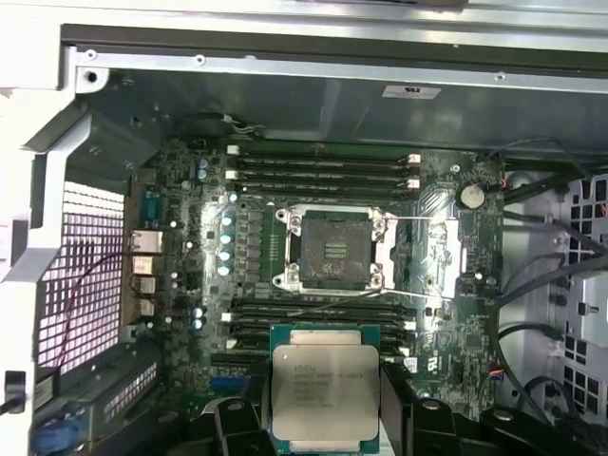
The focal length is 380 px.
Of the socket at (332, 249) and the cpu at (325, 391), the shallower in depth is the cpu.
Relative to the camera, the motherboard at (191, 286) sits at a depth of 32 cm.
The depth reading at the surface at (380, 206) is 32 cm.
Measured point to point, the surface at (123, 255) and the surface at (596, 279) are 33 cm apart.
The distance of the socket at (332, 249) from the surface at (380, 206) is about 6 cm.
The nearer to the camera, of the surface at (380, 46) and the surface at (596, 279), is the surface at (380, 46).
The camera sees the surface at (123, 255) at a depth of 29 cm.
